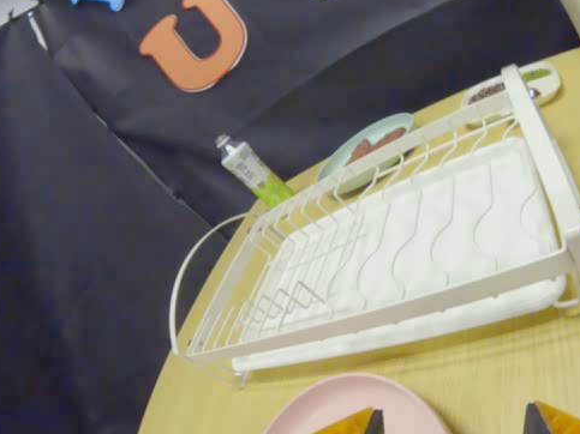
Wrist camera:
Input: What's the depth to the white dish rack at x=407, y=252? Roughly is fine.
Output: approx. 0.35 meters
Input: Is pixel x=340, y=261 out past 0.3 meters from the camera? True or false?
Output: true
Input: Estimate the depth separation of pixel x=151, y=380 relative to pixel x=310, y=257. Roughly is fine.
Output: approx. 0.38 meters
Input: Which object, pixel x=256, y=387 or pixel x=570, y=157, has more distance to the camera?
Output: pixel x=256, y=387
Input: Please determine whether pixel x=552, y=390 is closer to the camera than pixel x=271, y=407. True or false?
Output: true
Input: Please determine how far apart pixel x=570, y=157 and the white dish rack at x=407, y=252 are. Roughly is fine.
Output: approx. 0.19 meters
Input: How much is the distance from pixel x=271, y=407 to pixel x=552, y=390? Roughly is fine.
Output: approx. 0.26 meters
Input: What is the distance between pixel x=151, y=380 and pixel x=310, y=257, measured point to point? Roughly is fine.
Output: approx. 0.69 meters
